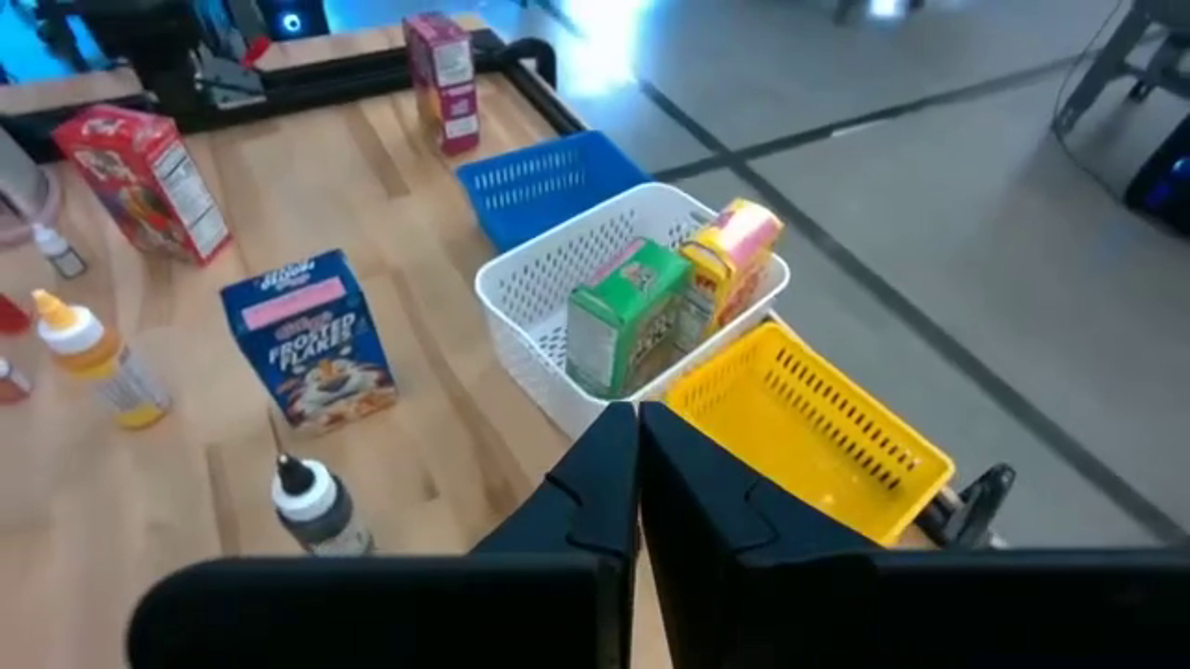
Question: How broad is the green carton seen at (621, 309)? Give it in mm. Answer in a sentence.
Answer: Side to side, the width of the green carton seen at (621, 309) is about 100 mm.

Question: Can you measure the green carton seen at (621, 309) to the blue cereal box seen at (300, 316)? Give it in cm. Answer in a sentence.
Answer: The distance of the green carton seen at (621, 309) from the blue cereal box seen at (300, 316) is about 18.4 cm.

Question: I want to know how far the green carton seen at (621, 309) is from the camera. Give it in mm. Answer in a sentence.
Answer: In this image, the depth of the green carton seen at (621, 309) is roughly 342 mm.

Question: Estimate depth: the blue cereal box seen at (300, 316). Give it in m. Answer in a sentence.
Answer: Along the camera's viewing axis, the blue cereal box seen at (300, 316) is 0.344 m out.

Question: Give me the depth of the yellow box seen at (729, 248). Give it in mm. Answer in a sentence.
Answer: Measured from the camera, the yellow box seen at (729, 248) is 377 mm away.

